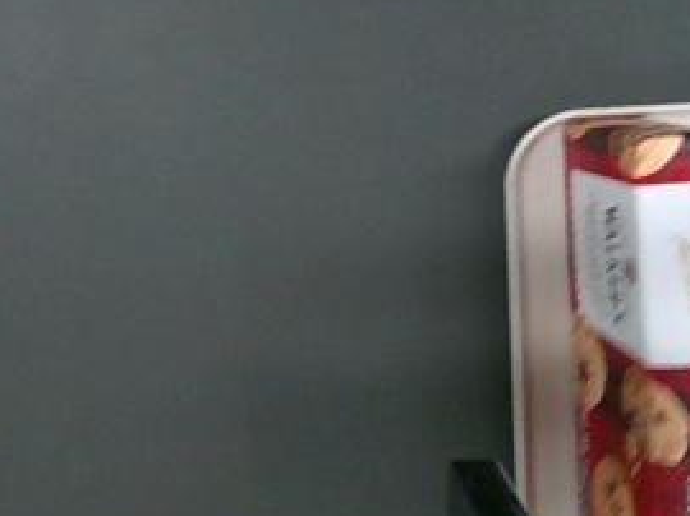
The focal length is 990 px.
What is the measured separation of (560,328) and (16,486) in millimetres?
271

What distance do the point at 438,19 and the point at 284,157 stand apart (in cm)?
9.7

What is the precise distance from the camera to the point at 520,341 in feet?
1.59

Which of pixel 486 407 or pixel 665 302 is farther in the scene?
pixel 486 407

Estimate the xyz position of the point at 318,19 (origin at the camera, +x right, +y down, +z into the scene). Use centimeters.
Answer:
(-1.3, -11.3, 46.1)

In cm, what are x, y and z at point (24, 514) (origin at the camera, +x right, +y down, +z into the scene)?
(-15.8, 12.6, 48.6)

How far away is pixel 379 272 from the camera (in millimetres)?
484

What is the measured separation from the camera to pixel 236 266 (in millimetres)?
476

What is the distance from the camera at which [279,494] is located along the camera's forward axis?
19.58 inches

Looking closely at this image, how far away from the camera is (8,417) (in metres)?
0.48

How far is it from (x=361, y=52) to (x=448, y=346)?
14.7 cm

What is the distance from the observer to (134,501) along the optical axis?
0.49 metres

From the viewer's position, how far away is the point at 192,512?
1.624 feet

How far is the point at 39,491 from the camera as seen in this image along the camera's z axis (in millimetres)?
485

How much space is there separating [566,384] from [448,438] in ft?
0.20

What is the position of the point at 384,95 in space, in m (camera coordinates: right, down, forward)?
(0.018, -0.078, 0.473)

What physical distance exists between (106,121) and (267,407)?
15.8 centimetres

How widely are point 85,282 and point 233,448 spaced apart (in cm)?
10.8

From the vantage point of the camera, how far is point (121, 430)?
483mm
